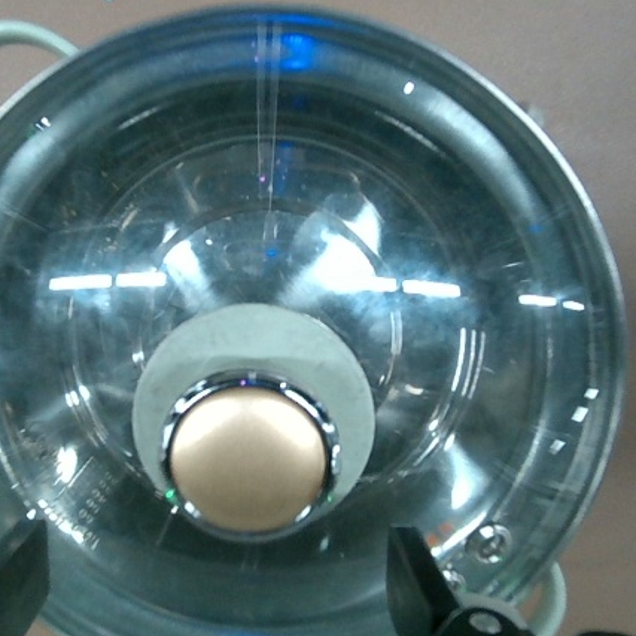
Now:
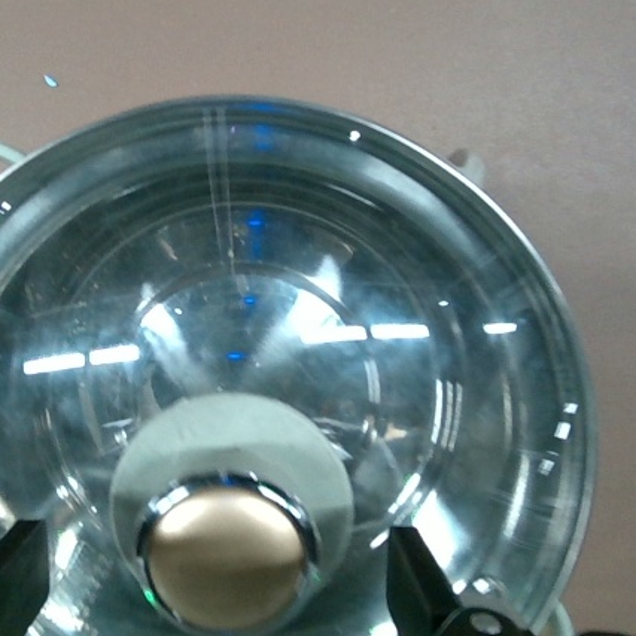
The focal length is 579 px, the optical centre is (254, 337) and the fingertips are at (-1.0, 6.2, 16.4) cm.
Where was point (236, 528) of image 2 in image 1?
[261, 429]
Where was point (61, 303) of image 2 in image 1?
[94, 221]
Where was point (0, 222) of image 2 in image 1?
[39, 127]
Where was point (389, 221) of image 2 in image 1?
[437, 169]
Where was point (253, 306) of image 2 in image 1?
[287, 244]
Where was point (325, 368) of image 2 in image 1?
[350, 316]
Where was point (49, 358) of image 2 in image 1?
[76, 276]
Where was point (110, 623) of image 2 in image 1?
[112, 535]
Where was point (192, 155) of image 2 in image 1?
[243, 69]
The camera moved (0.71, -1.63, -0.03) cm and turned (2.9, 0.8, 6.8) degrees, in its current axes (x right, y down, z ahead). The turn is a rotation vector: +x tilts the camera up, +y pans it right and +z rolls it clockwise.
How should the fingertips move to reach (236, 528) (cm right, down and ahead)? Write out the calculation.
In image 1: (261, 429)
Lens distortion: small
Without the rotation = (261, 429) rotated by (-2.9, -0.8, -6.8) degrees = (266, 458)
Disparity in y = 458 − 528 = -70 px
Pixels from centre = 458 − 337 = 121 px
Depth = (focal length × move down − pixels from centre × move ahead) / disparity = (579 × (-1.63) − 121 × (-0.03)) / (-70) = (-943.77 − (-3.63)) / (-70) = -940.14 / (-70) = 13.4 cm
Right of the camera = (x − centre x) × depth / focal length = (236 − 254) × 13.4 / 579 = -0.4 cm
Down from the camera = (y − centre y) × depth / focal length = (528 − 337) × 13.4 / 579 = 4.4 cm
Offset = (right, down, depth) − fingertips = (-0.4, 4.4, 13.4) − (-1.0, 6.2, 16.4) = (0.6, -1.8, -3.0) cm
Would closing now pinch that exact spot? no
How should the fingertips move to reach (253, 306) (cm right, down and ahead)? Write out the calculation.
In image 1: (287, 244)
Lens distortion: small
Without the rotation = (287, 244) rotated by (-2.9, -0.8, -6.8) degrees = (269, 271)
Disparity in y = 271 − 306 = -35 px
Pixels from centre = 271 − 337 = -66 px
Depth = (focal length × move down − pixels from centre × move ahead) / disparity = (579 × (-1.63) − (-66) × (-0.03)) / (-35) = (-943.77 − 1.98) / (-35) = -945.75 / (-35) = 27.0 cm
Right of the camera = (x − centre x) × depth / focal length = (253 − 254) × 27.0 / 579 = 0.0 cm
Down from the camera = (y − centre y) × depth / focal length = (306 − 337) × 27.0 / 579 = -1.4 cm
Offset = (right, down, depth) − fingertips = (0.0, -1.4, 27.0) − (-1.0, 6.2, 16.4) = (1.0, -7.6, 10.6) cm
Would closing now pinch that exact spot? no
